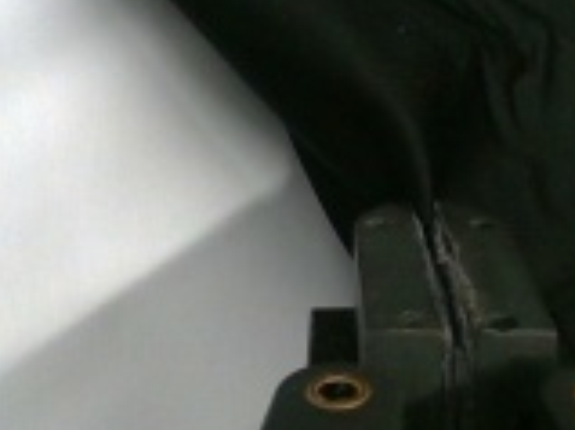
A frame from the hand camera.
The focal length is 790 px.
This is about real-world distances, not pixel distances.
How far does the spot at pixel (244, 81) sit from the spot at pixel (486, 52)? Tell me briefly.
Straight line: 5.3 cm.
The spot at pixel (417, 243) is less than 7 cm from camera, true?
No.
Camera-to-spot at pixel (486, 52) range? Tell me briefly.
Estimated at 15.7 cm.
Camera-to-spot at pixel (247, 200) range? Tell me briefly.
13.8 cm from the camera.
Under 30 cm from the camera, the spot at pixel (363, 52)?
Yes.
